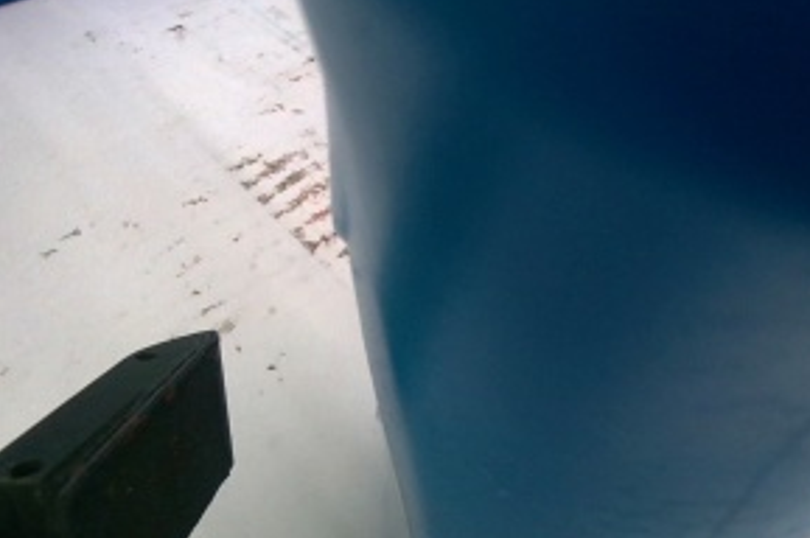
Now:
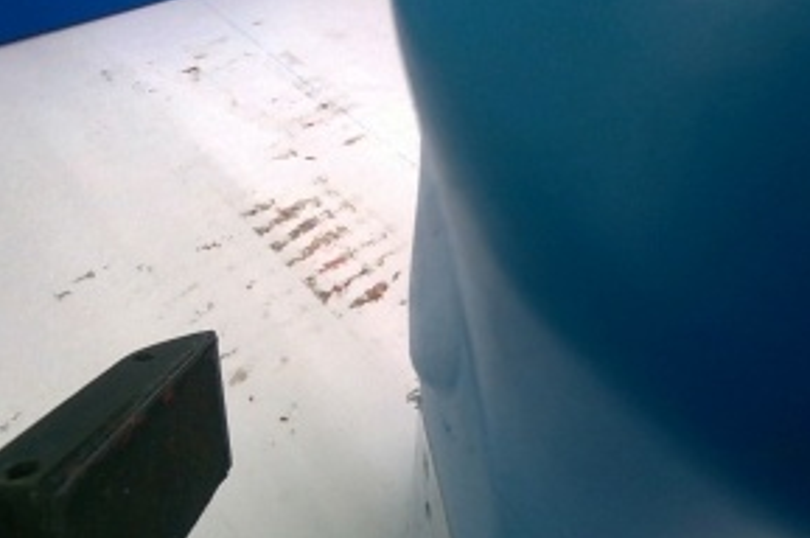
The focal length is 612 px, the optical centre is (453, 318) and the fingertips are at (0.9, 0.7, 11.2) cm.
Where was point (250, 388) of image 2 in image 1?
[237, 338]
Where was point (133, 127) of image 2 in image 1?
[117, 86]
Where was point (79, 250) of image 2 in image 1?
[65, 209]
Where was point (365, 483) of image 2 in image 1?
[355, 429]
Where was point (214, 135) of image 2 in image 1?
[199, 92]
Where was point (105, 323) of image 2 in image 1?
[92, 279]
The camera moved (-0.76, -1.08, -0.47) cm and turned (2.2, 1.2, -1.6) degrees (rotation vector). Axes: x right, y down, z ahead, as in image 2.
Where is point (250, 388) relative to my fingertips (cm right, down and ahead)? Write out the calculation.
In image 1: (237, 338)
Lens distortion: small
With the camera's turn undone = (237, 338) rotated by (-2.2, -1.2, 1.6) degrees = (221, 356)
Shift in y = 356 - 388 = -32 px
Pixels from centre = 356 - 318 = 38 px
Depth = (focal length · move down - pixels from centre · move ahead) / shift = (612 · (-1.08) - 38 · (-0.47)) / (-32) = (-660.96 - (-17.86)) / (-32) = -643.1 / (-32) = 20.1 cm
Right of the camera = (x - centre x) · depth / focal length = (250 - 453) · 20.1 / 612 = -6.7 cm
Down from the camera = (y - centre y) · depth / focal length = (388 - 318) · 20.1 / 612 = 2.3 cm
From the fingertips = (right, down, depth) - fingertips = (-6.7, 2.3, 20.1) - (0.9, 0.7, 11.2) = (-7.6, 1.6, 8.9) cm
Is that point where the fingertips would close? no
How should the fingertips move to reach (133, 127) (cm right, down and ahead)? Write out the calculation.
In image 1: (117, 86)
Lens distortion: small, but there's too little parallax to triangulate reliably
Depth by eye ≈ 28.0 cm
Right of the camera ≈ -14.8 cm
Down from the camera ≈ -8.8 cm
From the fingertips = (right, down, depth) - fingertips = (-14.8, -8.8, 28.0) - (0.9, 0.7, 11.2) = (-15.7, -9.5, 16.8) cm
Is that point where the fingertips would close? no
